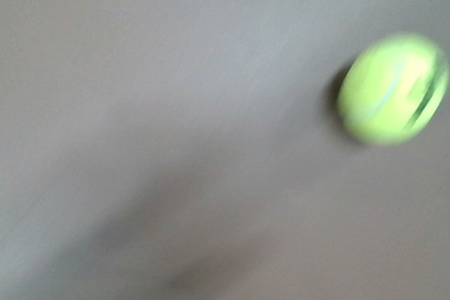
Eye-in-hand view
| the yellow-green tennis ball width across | 6cm. |
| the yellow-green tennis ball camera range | 24cm. |
